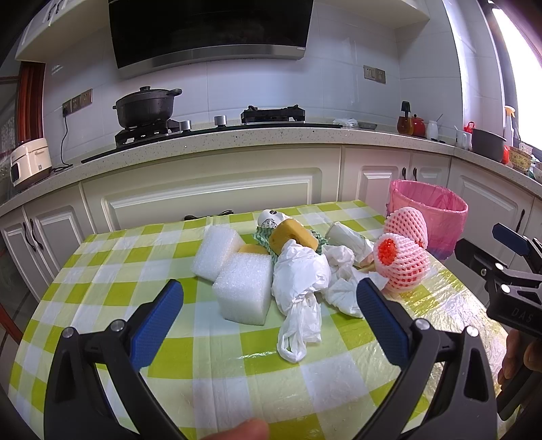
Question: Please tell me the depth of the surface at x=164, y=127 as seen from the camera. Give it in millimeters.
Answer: The camera is separated from the surface at x=164, y=127 by 571 millimeters.

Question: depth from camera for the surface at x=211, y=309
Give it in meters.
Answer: The surface at x=211, y=309 lies at roughly 0.252 meters from the camera.

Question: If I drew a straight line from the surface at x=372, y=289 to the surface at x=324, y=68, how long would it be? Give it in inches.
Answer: The straight-line distance between the surface at x=372, y=289 and the surface at x=324, y=68 is 47.2 inches.

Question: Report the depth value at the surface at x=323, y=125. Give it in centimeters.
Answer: The distance from the camera to the surface at x=323, y=125 is 51.8 centimeters.

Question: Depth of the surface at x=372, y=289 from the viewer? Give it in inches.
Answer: The surface at x=372, y=289 has a depth from the camera of 3.7 inches.

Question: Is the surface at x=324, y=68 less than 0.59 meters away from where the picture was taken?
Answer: No

